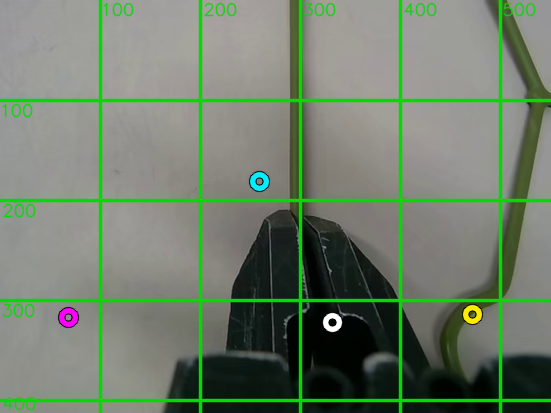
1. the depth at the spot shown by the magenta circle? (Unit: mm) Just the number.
95
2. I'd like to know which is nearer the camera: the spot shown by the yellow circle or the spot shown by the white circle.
spot shown by the white circle
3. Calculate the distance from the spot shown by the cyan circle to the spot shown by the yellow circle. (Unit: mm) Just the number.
72
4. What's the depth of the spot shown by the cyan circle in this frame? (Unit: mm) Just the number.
106
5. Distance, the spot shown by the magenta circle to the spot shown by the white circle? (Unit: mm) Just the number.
77
